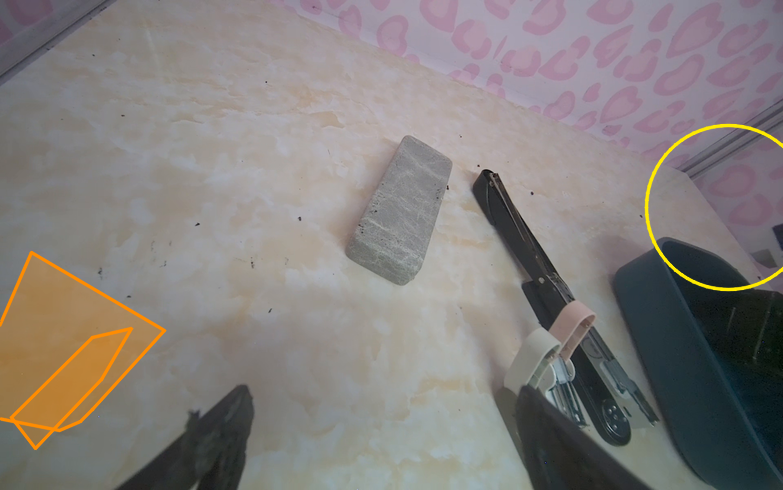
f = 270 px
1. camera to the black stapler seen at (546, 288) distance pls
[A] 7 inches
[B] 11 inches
B
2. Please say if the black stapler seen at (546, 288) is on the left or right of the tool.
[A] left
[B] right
B
